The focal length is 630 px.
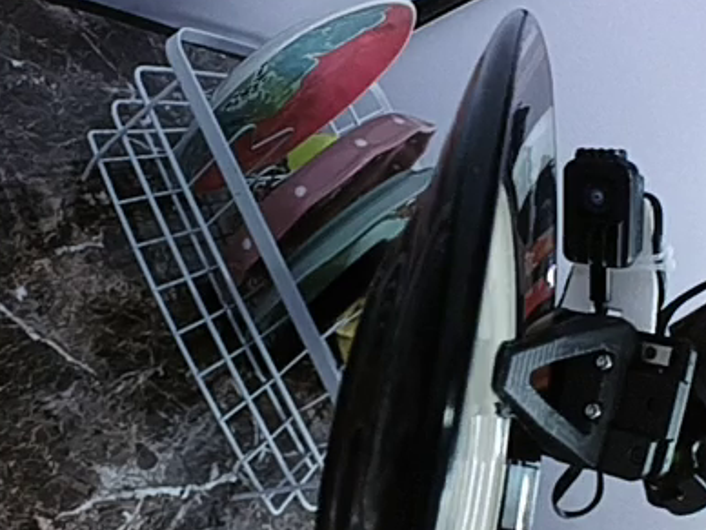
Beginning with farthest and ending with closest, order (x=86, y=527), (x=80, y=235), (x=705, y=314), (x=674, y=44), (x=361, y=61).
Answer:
(x=674, y=44), (x=361, y=61), (x=80, y=235), (x=705, y=314), (x=86, y=527)

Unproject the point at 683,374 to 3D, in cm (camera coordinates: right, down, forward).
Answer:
(14.6, 4.6, 24.6)

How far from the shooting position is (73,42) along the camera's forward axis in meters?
0.418

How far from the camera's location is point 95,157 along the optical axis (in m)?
0.389

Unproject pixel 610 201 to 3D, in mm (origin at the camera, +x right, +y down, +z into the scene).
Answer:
(117, -30, 268)

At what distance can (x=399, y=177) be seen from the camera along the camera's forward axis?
38.7 centimetres

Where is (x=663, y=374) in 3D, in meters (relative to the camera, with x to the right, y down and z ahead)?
(0.138, 0.047, 0.251)

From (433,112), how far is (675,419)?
0.649 metres

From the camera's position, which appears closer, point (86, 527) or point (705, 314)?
point (86, 527)

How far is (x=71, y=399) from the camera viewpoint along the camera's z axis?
0.998 feet

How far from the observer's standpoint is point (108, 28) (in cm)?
46.6

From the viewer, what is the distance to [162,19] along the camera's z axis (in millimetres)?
573

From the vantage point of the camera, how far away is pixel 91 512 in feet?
0.926

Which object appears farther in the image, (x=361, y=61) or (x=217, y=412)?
(x=361, y=61)

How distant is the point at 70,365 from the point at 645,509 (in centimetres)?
79.5

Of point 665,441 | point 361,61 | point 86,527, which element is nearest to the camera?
point 665,441

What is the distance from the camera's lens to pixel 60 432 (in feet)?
0.946

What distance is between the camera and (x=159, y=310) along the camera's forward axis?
39.7 cm

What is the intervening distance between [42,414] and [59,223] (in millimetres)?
121

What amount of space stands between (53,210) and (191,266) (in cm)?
12.4

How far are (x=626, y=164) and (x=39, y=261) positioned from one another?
0.308 m

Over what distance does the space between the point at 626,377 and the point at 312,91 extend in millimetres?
329
